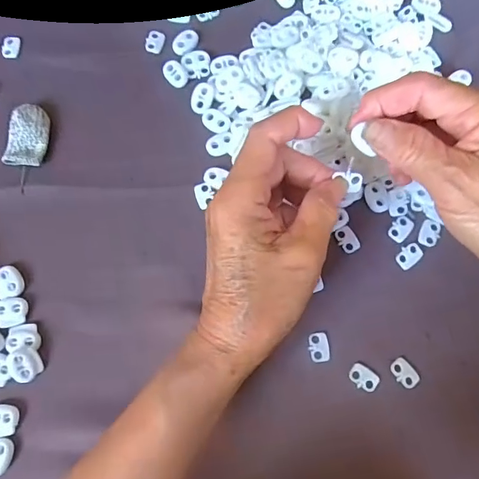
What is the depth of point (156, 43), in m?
0.351
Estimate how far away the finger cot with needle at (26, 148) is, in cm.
33.0
